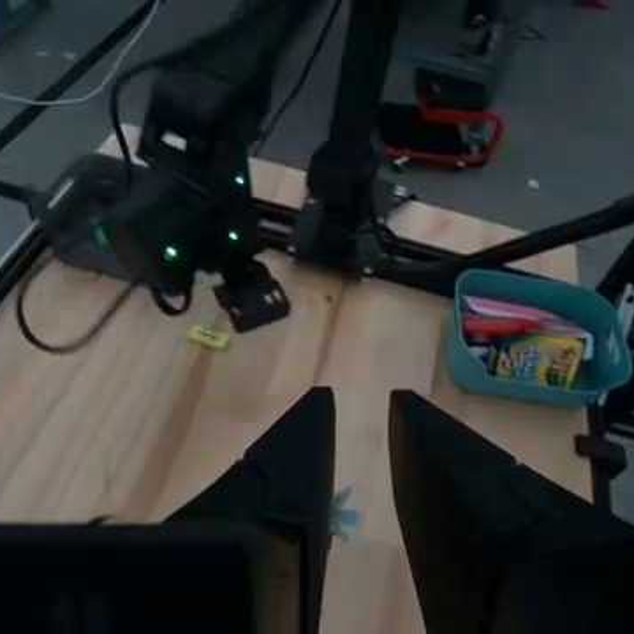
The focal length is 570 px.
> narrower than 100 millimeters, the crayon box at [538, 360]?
Yep
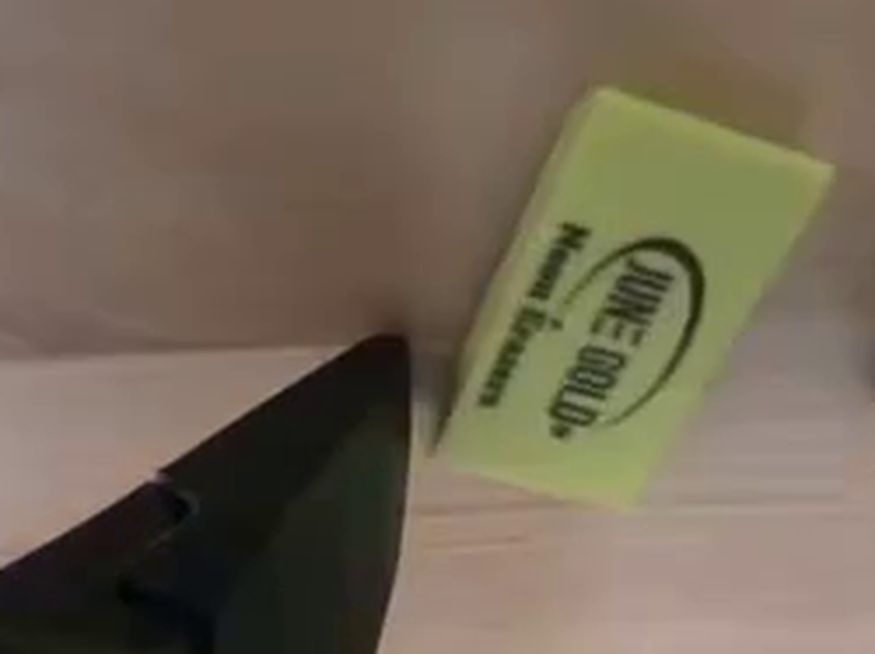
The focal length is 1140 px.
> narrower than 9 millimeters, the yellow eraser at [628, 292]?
Nope
